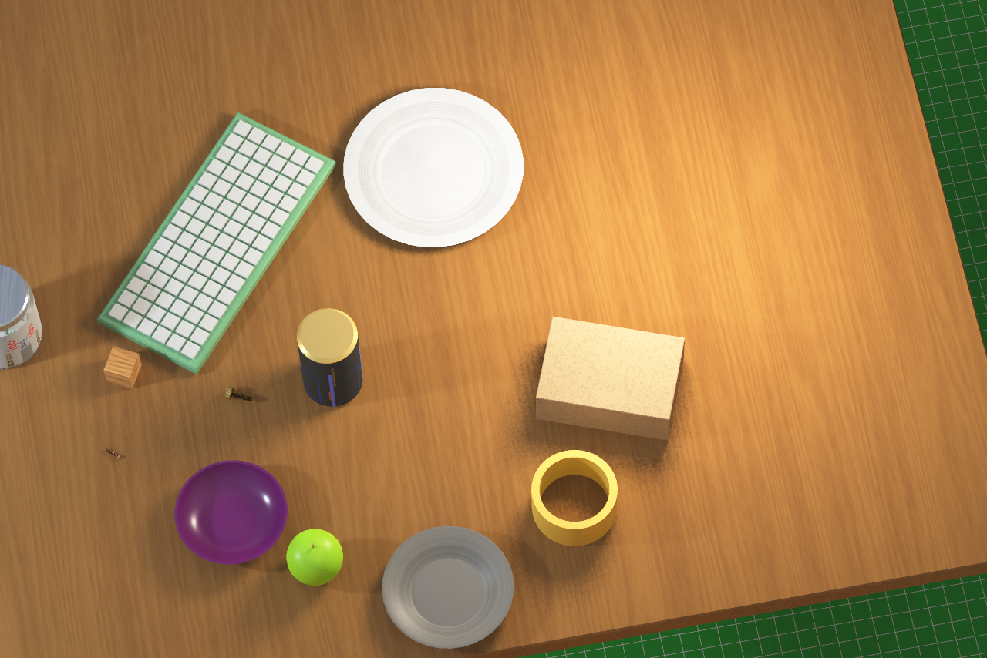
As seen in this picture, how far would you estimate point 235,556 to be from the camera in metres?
4.333

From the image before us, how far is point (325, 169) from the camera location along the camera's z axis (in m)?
4.532

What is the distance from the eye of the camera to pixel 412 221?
4.507m

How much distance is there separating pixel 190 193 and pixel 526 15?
1.469 ft

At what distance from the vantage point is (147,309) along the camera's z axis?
4.458m

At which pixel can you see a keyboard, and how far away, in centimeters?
(217,243), 449.1 centimeters

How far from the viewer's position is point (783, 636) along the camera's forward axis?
5.134 m

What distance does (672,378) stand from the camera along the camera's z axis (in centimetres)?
436.4

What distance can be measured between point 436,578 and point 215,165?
1.841 feet

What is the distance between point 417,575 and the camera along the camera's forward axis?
14.198 ft

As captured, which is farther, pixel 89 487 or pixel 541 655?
pixel 541 655

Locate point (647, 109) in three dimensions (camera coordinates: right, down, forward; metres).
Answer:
(0.176, -0.251, 4.573)

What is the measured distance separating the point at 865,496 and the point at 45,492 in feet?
2.941

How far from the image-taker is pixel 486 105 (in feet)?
14.966

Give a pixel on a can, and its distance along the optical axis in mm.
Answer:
[330, 357], 4311 mm

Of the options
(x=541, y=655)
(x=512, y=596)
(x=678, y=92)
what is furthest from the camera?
(x=541, y=655)

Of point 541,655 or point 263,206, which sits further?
point 541,655

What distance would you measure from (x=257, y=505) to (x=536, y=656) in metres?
0.854

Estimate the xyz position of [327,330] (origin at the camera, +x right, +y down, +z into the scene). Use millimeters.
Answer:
(-180, 2, 4325)
